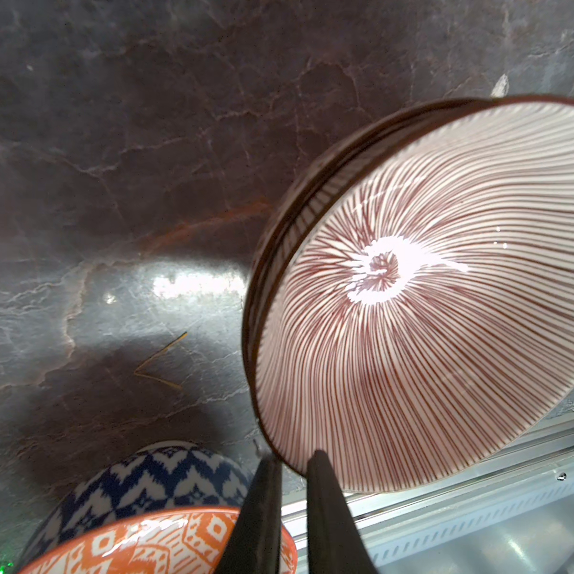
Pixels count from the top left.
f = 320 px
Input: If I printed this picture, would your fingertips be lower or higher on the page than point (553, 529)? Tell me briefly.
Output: In the picture, the fingertips appear higher than point (553, 529).
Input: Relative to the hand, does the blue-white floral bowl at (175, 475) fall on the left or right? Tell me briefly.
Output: Left, no doubt.
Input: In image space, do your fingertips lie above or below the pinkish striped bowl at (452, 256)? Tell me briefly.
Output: The fingertips appear below the pinkish striped bowl at (452, 256) in the image.
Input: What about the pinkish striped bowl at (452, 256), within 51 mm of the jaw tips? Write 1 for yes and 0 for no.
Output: 0
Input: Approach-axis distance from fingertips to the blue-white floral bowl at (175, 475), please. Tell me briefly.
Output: 17 mm or so.
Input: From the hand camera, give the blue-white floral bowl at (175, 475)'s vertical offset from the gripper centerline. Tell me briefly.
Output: Move 28 mm down.
